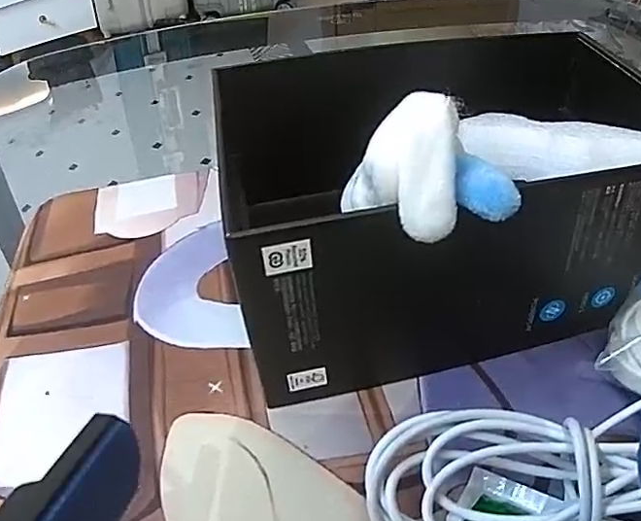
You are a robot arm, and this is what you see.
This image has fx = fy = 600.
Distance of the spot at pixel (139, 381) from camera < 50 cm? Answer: Yes
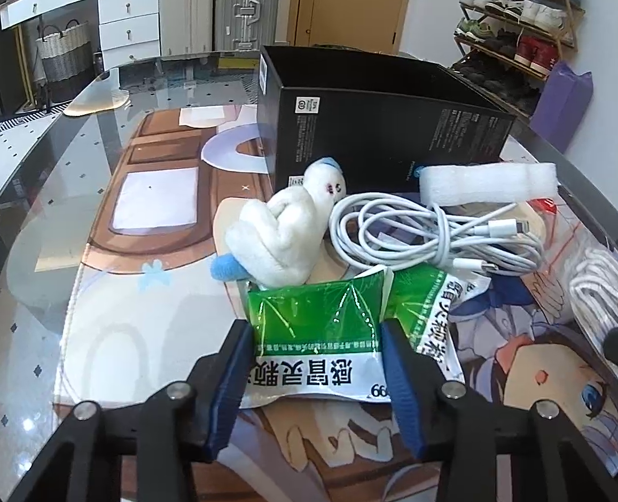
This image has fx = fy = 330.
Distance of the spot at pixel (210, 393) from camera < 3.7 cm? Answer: No
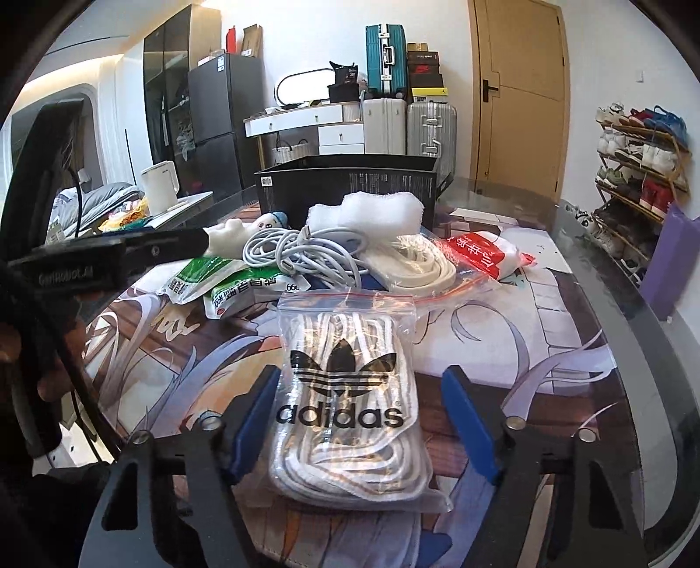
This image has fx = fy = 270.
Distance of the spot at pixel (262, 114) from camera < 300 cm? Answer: Yes
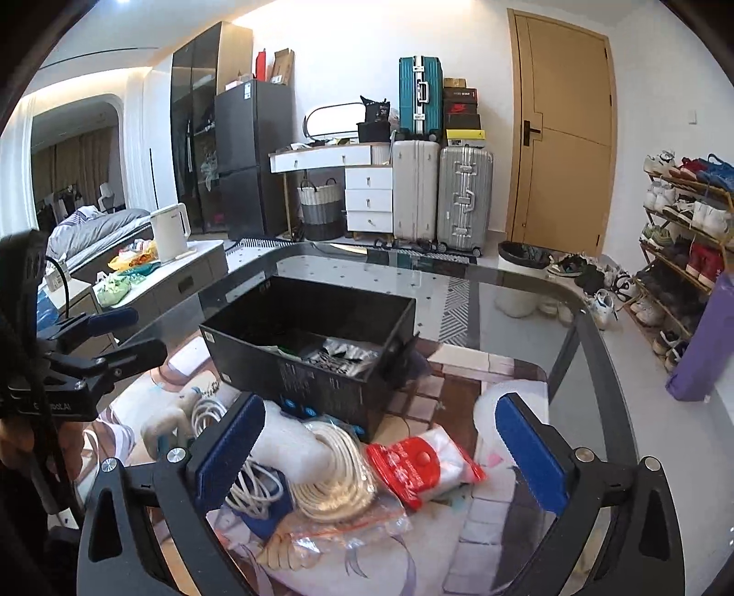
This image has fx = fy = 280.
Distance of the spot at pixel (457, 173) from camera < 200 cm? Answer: Yes
